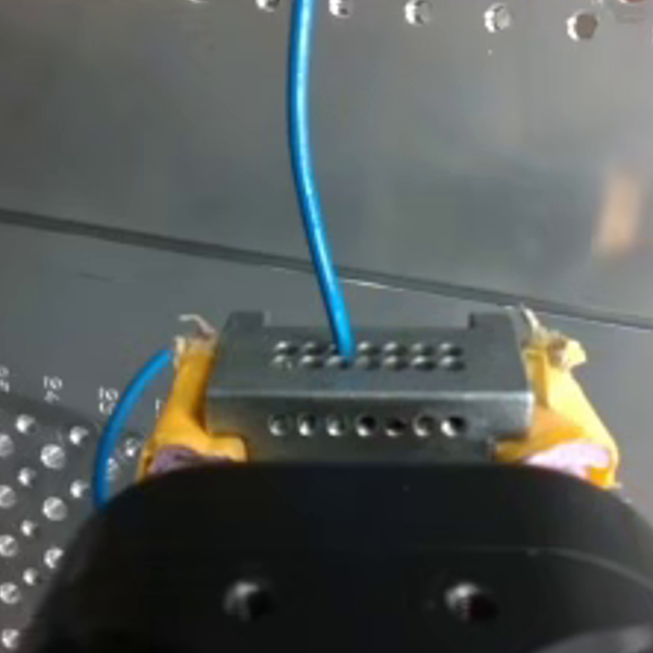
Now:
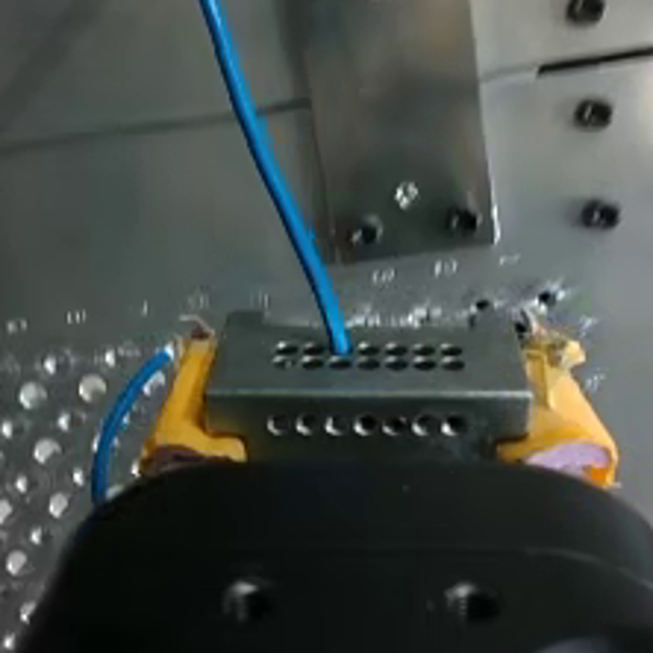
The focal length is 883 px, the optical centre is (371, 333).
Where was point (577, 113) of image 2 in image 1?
out of view
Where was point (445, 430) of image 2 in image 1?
moved
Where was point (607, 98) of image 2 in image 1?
out of view
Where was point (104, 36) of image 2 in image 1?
out of view
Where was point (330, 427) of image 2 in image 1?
moved
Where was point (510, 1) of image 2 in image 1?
out of view
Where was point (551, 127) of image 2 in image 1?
out of view
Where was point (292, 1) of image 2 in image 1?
out of view
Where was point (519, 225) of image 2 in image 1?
out of view
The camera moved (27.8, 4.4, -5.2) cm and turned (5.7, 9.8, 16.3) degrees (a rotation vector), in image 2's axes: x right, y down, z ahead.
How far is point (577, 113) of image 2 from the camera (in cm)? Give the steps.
Same point in image 1: out of view, so can't triangulate
Depth ≈ 28.4 cm
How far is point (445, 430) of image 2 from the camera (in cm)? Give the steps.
Same point in image 1: it moved, so can't triangulate
Depth ≈ 11.7 cm
